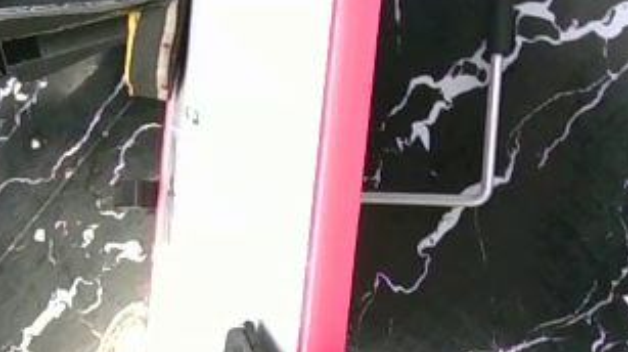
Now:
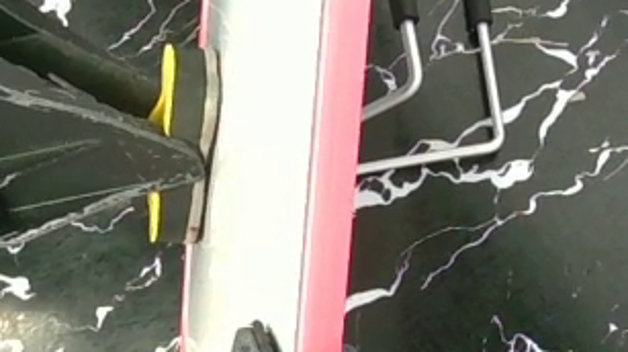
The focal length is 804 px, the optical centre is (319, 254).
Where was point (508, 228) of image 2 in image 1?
[625, 80]
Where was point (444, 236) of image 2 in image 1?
[554, 105]
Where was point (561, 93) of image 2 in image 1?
out of view
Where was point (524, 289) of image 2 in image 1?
out of view
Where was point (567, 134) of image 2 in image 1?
out of view
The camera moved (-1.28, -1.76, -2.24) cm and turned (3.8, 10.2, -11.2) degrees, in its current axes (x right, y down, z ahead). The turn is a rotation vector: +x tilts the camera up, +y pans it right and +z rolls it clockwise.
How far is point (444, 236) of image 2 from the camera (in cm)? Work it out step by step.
In image 1: (554, 105)
Lens distortion: small
Corrected for the turn = (554, 105) rotated by (-3.8, -10.2, 11.2) degrees = (422, 196)
Disparity in y = 196 - 236 = -40 px
Pixels from centre = 196 - 254 = -58 px
Depth = (focal length × move down - pixels from centre × move ahead) / disparity = (804 × (-1.76) - (-58) × (-2.24)) / (-40) = (-1415.04 - 129.92) / (-40) = -1544.96 / (-40) = 38.6 cm
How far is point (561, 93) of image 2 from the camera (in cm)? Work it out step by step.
In image 1: out of view, so can't triangulate
Depth ≈ 38.6 cm
